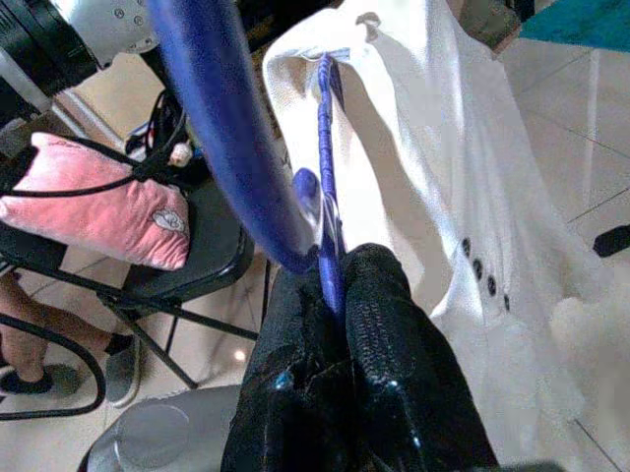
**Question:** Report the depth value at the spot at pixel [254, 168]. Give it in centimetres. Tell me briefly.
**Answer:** Relative to the camera, the spot at pixel [254, 168] sits at a depth of 6.7 cm.

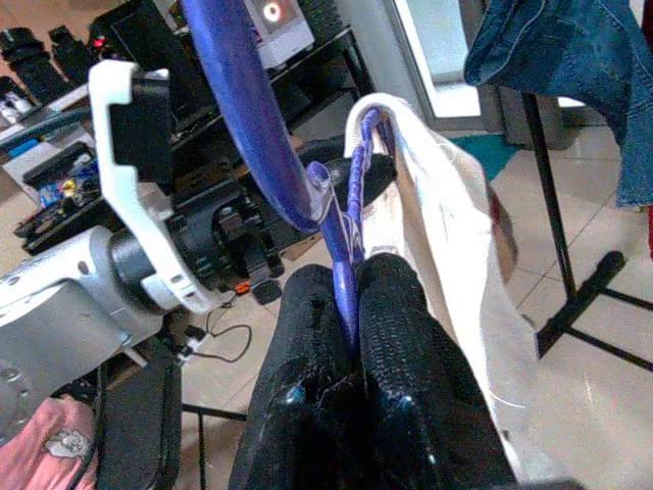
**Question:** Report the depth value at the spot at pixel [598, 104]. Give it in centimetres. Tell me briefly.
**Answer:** Relative to the camera, the spot at pixel [598, 104] sits at a depth of 55.5 cm.

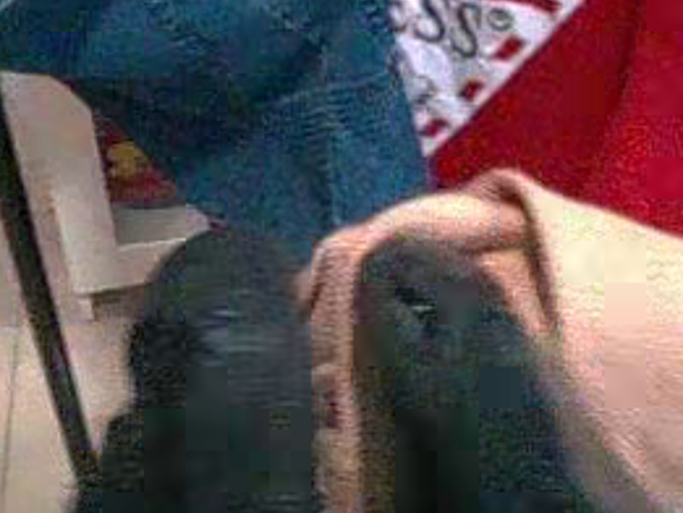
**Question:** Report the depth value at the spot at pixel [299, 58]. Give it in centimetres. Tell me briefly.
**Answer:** Relative to the camera, the spot at pixel [299, 58] sits at a depth of 59.5 cm.

